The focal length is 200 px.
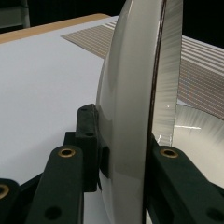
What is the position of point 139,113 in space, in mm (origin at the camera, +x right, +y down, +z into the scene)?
(9, 0, 69)

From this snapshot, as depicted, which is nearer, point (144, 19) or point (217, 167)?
point (144, 19)

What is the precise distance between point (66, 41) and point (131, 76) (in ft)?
1.424

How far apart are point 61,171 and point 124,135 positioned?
2.4 centimetres

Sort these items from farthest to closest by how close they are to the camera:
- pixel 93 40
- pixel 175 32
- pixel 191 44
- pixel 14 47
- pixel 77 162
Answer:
1. pixel 191 44
2. pixel 93 40
3. pixel 14 47
4. pixel 175 32
5. pixel 77 162

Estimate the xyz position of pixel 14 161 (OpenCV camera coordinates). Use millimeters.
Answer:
(-105, 54, 207)

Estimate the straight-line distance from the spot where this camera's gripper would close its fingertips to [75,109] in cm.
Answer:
18.2

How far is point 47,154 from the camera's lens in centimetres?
22.3

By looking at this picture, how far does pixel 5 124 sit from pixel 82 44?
28.3cm

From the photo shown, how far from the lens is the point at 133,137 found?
0.229 ft

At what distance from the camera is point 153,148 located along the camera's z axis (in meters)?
0.079

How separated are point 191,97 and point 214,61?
183 millimetres

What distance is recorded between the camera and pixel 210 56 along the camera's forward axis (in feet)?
1.664

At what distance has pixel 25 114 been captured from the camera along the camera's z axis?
264 millimetres

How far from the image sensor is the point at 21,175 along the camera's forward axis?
197 millimetres

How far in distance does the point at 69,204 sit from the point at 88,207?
0.503 feet

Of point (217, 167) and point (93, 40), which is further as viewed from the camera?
point (93, 40)

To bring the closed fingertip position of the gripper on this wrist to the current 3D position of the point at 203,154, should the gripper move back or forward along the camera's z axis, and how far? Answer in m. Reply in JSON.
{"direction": "forward", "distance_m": 0.136}

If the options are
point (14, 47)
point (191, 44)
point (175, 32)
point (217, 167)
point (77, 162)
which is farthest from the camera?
point (191, 44)

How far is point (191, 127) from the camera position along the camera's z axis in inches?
10.39

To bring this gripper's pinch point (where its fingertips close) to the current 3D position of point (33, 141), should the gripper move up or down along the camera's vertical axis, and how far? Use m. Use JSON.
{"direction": "down", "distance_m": 0.028}

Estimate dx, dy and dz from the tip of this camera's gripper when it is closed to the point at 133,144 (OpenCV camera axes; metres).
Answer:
(0.012, 0.003, -0.043)

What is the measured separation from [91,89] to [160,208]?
27.8 cm

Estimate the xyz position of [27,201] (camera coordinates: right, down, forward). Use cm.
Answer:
(-2.7, 2.9, 6.3)

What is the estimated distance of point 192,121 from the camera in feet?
0.871

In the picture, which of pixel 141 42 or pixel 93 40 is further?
pixel 93 40

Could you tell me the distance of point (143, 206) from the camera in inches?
2.90
